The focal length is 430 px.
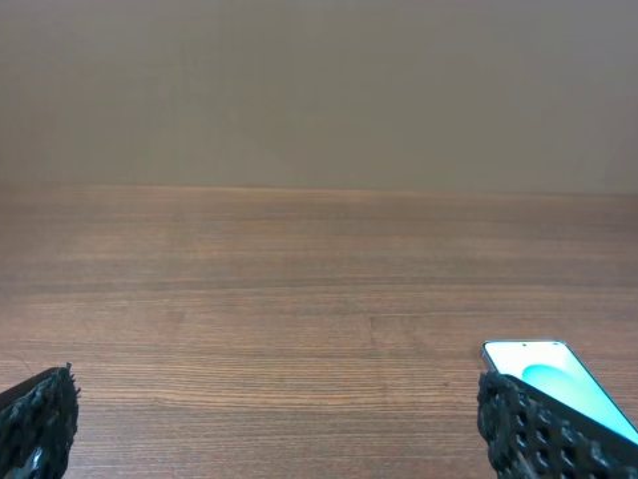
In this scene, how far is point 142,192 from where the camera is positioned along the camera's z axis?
592mm

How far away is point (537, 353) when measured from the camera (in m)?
0.35

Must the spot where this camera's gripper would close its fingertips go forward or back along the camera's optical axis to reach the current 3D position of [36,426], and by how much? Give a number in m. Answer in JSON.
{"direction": "back", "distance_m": 0.019}

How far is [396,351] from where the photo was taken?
13.93 inches

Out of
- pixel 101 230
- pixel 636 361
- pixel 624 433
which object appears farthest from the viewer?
pixel 101 230

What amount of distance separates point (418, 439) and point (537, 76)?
50.2 cm

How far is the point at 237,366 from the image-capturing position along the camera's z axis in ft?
1.07

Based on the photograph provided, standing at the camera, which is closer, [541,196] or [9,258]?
[9,258]

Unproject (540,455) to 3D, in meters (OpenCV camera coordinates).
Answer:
(0.040, 0.040, 0.081)

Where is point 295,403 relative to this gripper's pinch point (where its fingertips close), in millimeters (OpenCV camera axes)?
(-8, 82, 207)

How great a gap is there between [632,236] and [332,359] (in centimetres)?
44.6

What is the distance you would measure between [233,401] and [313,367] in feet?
0.22

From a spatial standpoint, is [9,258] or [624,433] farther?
[9,258]

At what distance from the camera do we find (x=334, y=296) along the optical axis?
1.359 feet

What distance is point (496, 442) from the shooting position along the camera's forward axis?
0.316 ft

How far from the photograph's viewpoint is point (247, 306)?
1.283 feet

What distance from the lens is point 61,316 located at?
0.36m

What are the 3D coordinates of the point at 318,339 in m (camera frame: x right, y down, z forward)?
(-0.001, 0.083, 0.359)

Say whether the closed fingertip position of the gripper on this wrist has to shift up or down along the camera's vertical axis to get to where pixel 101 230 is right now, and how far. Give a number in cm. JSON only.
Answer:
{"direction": "up", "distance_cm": 4.4}

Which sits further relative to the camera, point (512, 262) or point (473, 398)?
point (512, 262)

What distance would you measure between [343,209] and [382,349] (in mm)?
258

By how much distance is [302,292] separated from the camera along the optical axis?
41.7 cm

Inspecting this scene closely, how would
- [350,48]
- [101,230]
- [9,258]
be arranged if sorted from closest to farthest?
[9,258] < [101,230] < [350,48]

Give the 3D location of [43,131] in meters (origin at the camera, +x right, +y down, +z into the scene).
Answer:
(-0.382, -0.150, 0.566)

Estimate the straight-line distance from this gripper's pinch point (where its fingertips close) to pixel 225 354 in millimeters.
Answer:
258

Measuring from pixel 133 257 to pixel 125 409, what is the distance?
20.2 centimetres

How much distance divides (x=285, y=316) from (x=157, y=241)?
19.4cm
